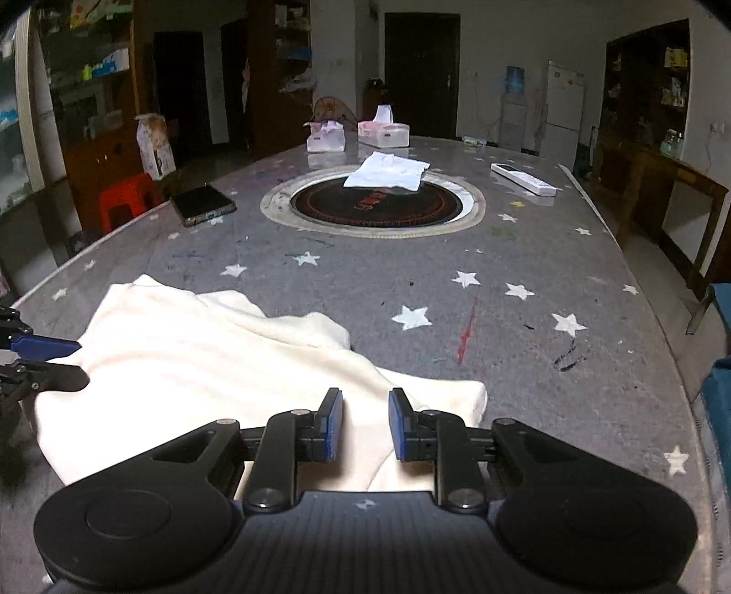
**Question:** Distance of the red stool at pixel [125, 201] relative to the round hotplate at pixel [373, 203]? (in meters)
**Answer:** About 1.782 m

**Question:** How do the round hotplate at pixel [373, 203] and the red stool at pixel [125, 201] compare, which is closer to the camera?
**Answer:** The round hotplate

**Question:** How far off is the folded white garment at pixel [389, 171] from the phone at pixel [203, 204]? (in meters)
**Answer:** About 0.303 m

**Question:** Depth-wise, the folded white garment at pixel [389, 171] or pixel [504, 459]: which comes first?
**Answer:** Pixel [504, 459]

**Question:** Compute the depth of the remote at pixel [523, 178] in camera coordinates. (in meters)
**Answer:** About 0.518 m

